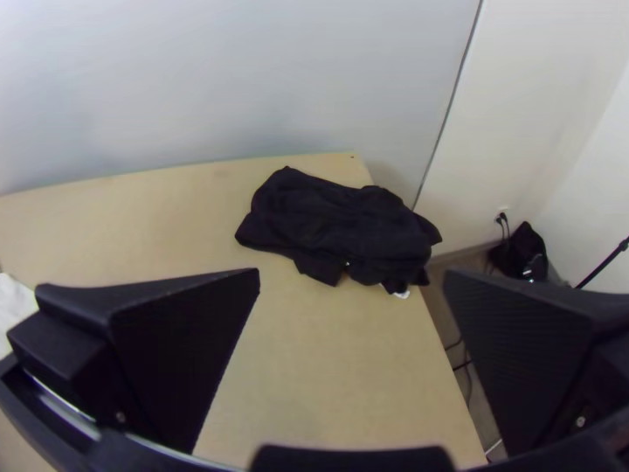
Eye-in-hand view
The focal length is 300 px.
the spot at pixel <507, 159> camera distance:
93 cm
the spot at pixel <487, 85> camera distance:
65 cm
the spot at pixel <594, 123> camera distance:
85 cm
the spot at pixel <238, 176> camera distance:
60 cm
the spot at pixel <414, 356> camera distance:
39 cm
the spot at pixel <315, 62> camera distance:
55 cm
